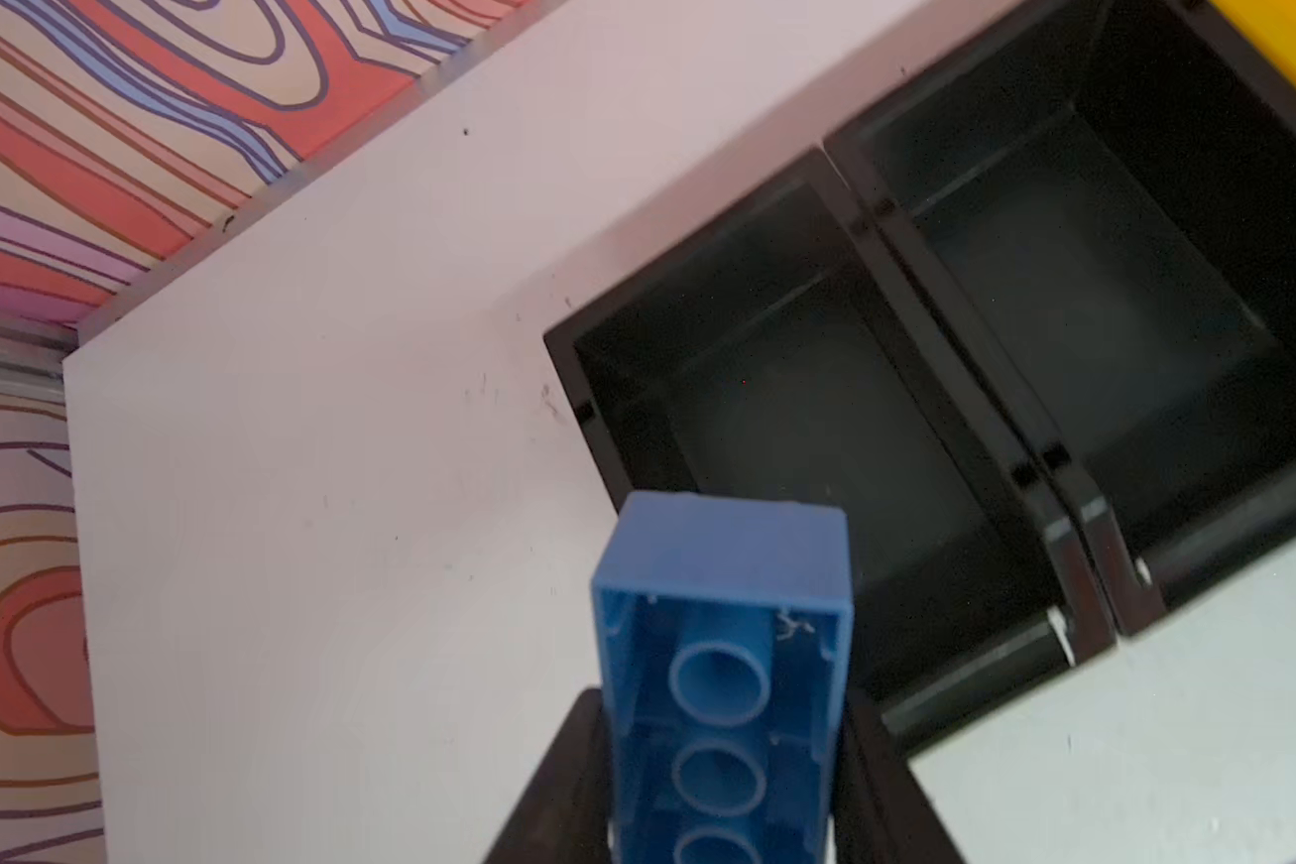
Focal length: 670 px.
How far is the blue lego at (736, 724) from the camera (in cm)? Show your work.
True span ≈ 2.9 cm
Edges: (608, 712), (837, 734)
Span in the image = √((837 - 608)² + (734 - 712)²) = 230 px
Depth = focal length × true span / span in the image = 670 × 2.9 / 230 = 8.4 cm
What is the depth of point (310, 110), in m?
0.422
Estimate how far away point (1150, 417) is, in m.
0.252
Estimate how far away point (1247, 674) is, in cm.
22.9
